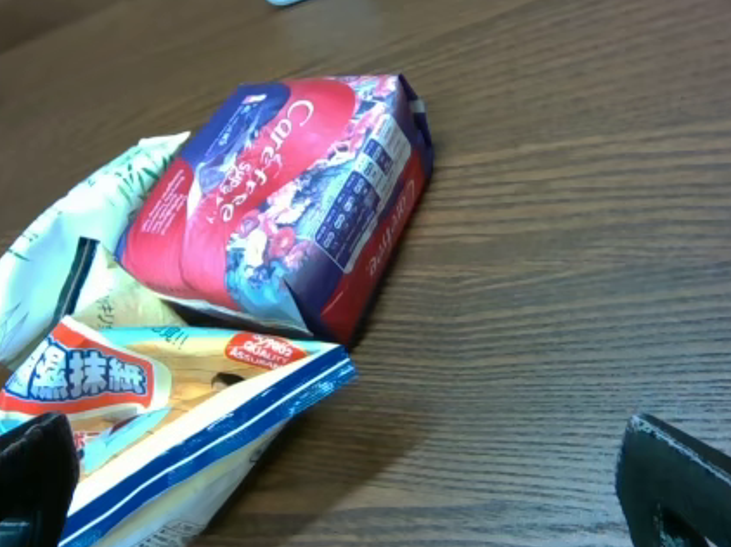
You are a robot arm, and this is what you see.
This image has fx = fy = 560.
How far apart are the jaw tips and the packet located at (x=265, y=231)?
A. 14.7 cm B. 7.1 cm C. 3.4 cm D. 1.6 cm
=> A
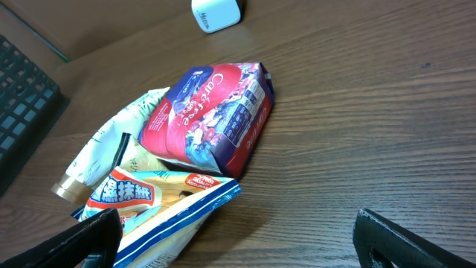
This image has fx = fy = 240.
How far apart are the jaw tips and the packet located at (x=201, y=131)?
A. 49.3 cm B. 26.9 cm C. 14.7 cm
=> C
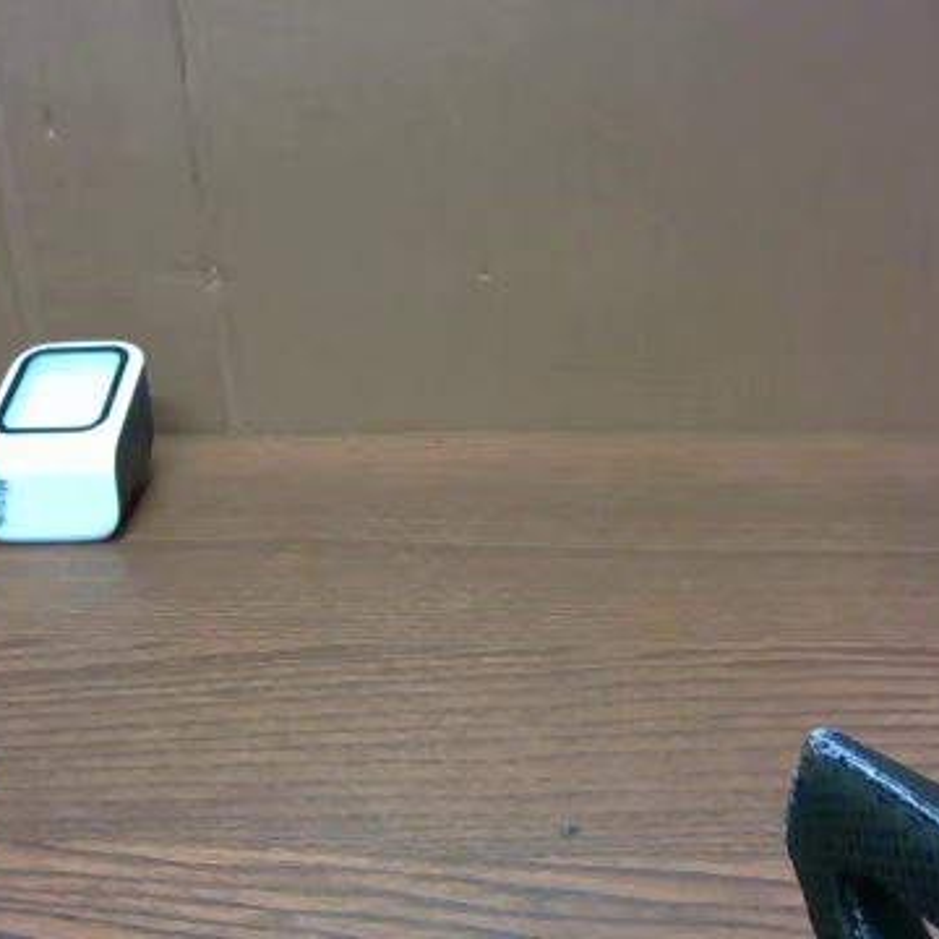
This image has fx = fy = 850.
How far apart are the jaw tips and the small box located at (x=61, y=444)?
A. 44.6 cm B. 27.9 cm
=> A
